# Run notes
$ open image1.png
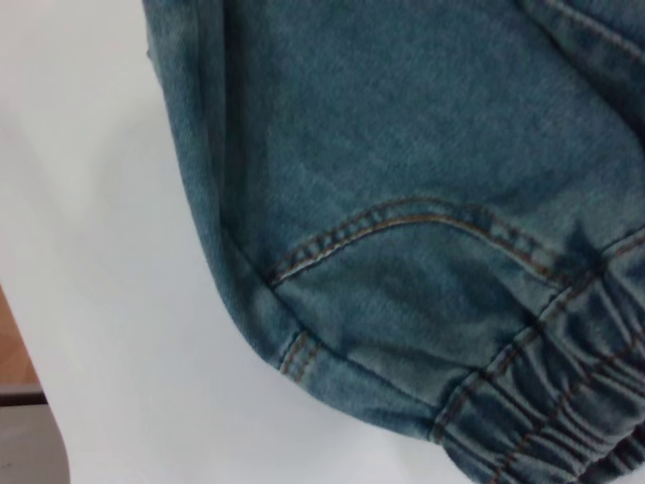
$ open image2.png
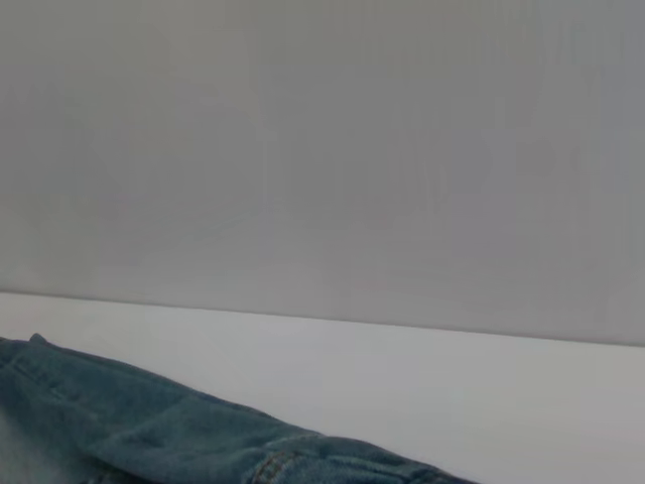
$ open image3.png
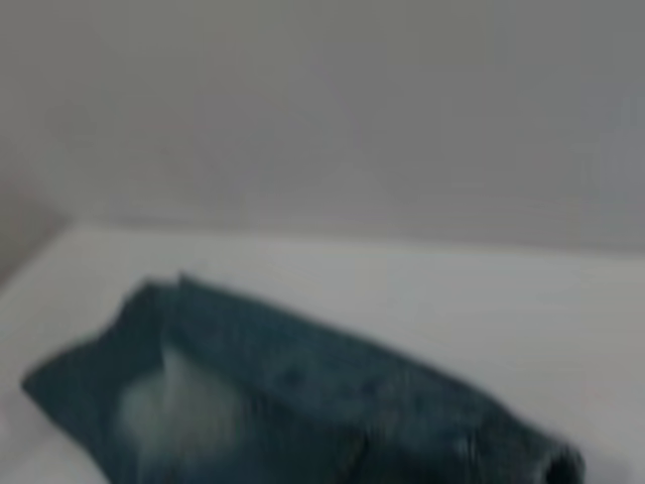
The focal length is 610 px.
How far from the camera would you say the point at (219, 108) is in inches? approx. 21.0in
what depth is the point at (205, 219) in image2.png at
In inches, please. approx. 19.1in
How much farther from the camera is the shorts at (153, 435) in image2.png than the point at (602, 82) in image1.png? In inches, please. 5.1in
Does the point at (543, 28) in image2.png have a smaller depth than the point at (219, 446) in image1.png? nope
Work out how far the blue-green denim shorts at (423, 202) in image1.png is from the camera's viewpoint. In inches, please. approx. 9.3in
